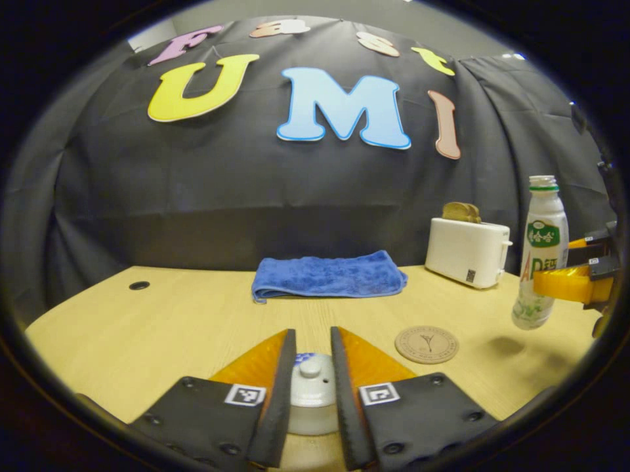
**Check if point (285, 261) is closer to camera than point (325, 352).**
No

**Point (367, 138) is how far from the camera?**
524 millimeters

**Report the point-to-point distance between point (476, 226) and the coaster seen at (427, 343).**
340 millimeters

